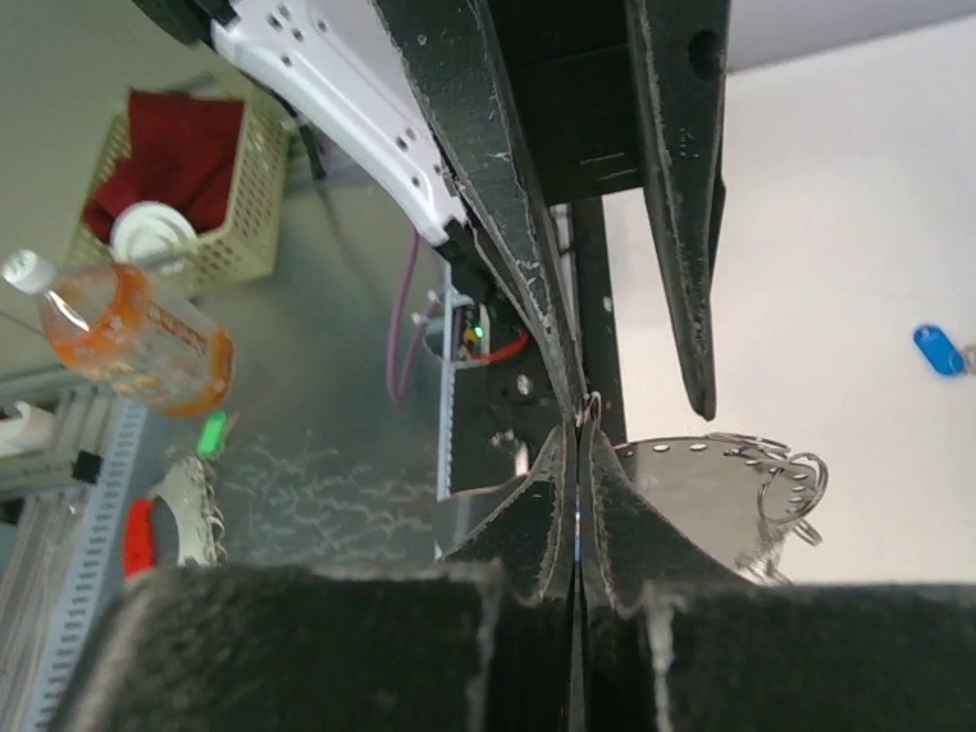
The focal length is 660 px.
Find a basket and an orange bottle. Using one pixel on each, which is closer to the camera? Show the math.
Basket: pixel (194, 170), depth ≈ 76.5 cm
Orange bottle: pixel (131, 327), depth ≈ 55.2 cm
Depths: 55.2 < 76.5
Closer to the camera: orange bottle
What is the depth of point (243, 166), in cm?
70.5
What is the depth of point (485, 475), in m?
0.552
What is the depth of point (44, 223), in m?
1.063
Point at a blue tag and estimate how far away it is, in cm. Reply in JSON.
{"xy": [940, 351], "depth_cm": 50.4}
